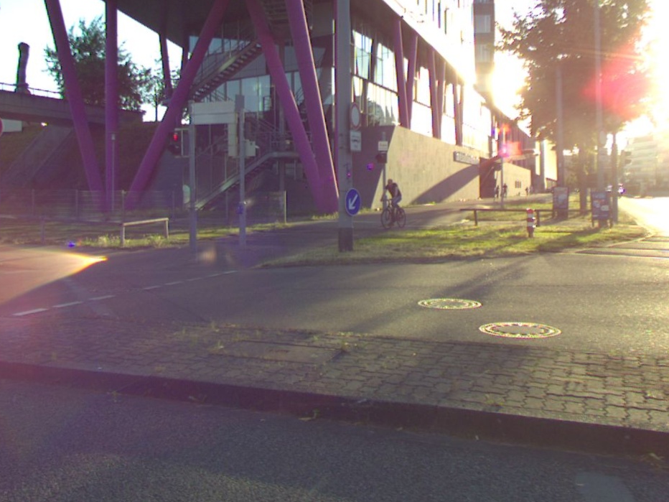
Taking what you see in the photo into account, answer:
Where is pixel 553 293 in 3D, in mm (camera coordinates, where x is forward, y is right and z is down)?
(8957, 2619, 478)

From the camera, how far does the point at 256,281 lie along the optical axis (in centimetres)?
1100

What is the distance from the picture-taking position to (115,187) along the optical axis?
129 feet

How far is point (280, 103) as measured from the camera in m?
35.8

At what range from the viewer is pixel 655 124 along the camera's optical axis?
32106 mm

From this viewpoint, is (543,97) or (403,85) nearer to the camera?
(543,97)

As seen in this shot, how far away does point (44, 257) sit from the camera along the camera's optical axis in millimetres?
16286

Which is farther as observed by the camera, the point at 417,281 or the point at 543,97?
the point at 543,97

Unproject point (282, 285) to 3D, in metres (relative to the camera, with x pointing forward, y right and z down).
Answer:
(10.44, -0.77, 0.48)

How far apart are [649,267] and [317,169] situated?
22260mm

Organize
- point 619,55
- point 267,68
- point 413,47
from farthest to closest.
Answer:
point 413,47 → point 267,68 → point 619,55

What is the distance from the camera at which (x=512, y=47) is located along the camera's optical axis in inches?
1255

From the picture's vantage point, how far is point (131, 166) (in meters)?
46.2

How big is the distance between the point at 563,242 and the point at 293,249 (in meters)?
6.17

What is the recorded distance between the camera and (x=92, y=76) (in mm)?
58193

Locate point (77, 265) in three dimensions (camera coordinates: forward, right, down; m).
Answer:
(15.43, -5.64, 0.32)

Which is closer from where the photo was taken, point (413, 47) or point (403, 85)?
point (403, 85)

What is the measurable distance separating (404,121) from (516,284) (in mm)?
38152

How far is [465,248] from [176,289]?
23.4 feet

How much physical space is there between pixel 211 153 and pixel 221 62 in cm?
510

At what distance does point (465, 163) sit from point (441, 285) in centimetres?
5975

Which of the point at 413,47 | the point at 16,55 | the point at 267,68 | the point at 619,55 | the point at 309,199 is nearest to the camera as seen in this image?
the point at 619,55

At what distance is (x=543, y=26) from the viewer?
108 feet
